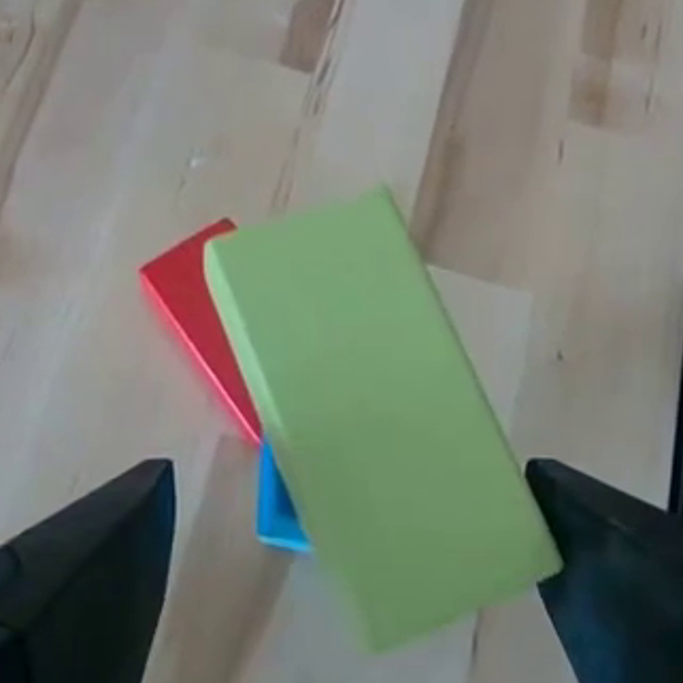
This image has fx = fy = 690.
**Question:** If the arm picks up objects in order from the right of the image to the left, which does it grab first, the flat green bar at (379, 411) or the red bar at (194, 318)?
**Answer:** the flat green bar

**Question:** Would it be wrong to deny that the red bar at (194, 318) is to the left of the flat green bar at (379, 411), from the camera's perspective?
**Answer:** yes

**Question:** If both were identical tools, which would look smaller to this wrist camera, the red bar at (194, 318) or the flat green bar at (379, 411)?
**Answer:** the red bar

